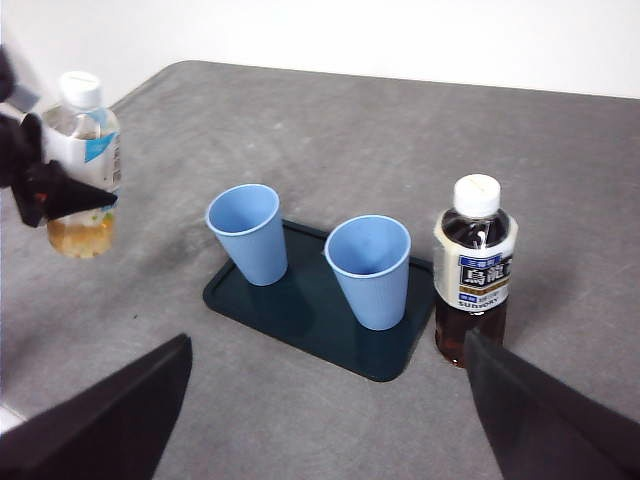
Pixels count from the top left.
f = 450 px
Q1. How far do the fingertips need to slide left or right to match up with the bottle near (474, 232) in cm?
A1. Around 10.8 centimetres to the right.

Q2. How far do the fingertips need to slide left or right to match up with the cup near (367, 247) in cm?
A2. Around 4.2 centimetres to the right.

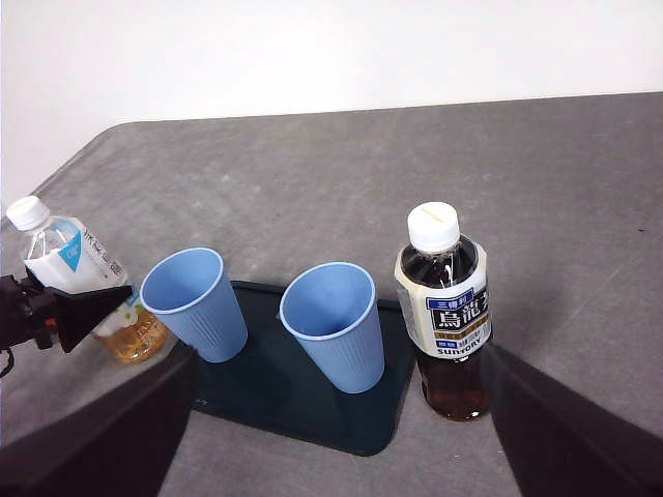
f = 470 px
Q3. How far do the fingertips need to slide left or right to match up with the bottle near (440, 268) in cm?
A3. Around 6.3 centimetres to the right.

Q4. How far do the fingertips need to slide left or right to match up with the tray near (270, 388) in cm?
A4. Around 6.8 centimetres to the left.

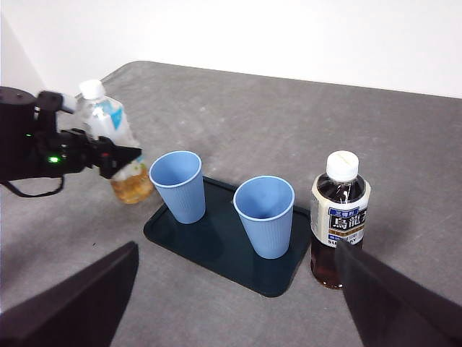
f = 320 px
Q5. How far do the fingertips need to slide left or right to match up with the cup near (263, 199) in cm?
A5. Around 4.0 centimetres to the right.

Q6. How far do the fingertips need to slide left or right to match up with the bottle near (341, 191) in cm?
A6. Around 10.8 centimetres to the right.

